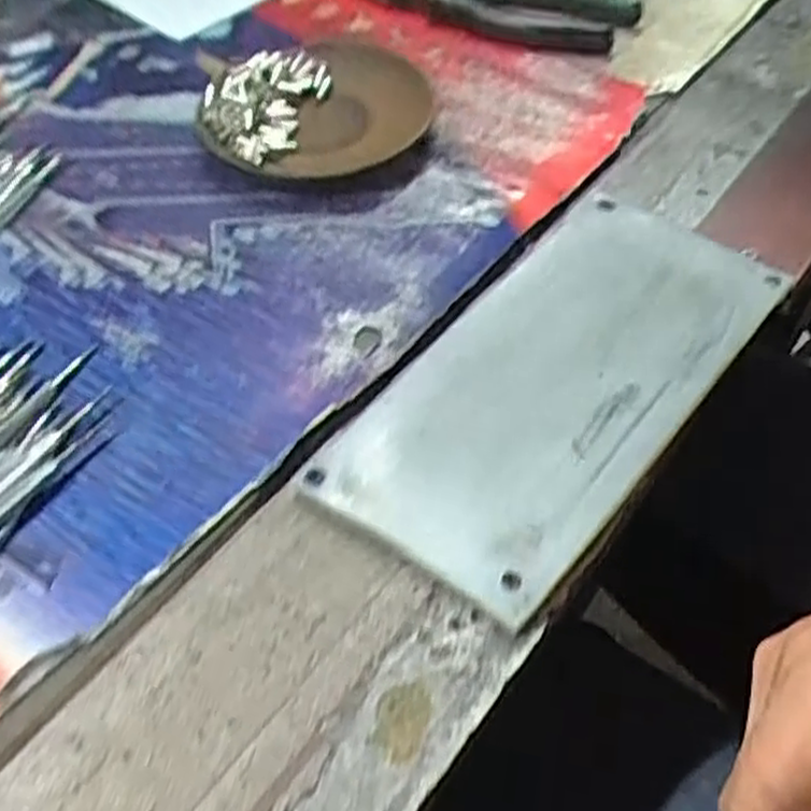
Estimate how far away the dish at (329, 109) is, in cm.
43.5
